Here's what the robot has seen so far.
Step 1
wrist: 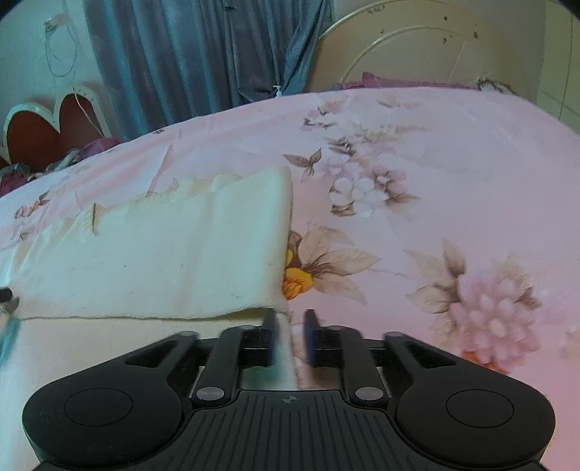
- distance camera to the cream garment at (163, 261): 224 mm.
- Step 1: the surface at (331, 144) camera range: 332 mm.
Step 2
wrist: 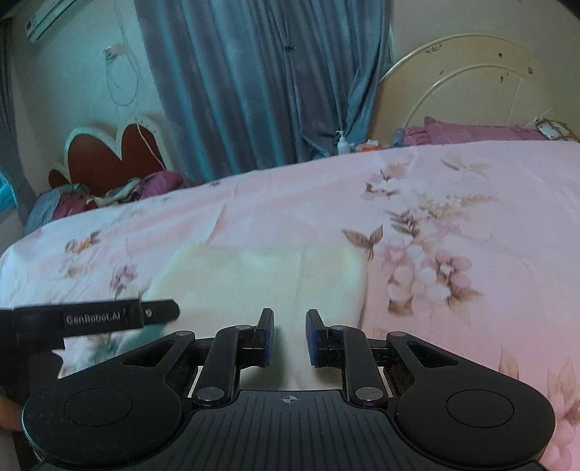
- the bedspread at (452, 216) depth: 280 mm.
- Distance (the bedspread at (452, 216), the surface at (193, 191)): 438 mm.
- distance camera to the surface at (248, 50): 1123 mm.
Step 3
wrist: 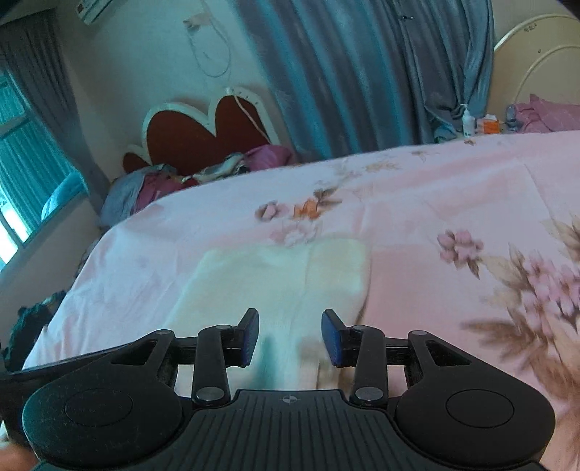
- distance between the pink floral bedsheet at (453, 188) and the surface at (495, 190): 59 mm.
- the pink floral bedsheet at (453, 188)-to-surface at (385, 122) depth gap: 995 mm.
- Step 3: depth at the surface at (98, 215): 1769 mm.
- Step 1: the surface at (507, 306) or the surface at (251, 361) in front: The surface at (251, 361).
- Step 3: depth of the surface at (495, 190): 257 mm.
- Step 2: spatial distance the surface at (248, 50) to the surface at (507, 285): 1484 mm.
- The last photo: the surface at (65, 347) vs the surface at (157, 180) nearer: The surface at (65, 347).
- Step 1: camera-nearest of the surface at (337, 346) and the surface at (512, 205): The surface at (337, 346).
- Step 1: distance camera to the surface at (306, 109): 408 mm.
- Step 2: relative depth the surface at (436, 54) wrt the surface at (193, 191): 531 mm.
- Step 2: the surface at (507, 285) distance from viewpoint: 189 mm.
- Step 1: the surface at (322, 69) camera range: 1260 mm.
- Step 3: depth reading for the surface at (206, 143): 1659 mm.
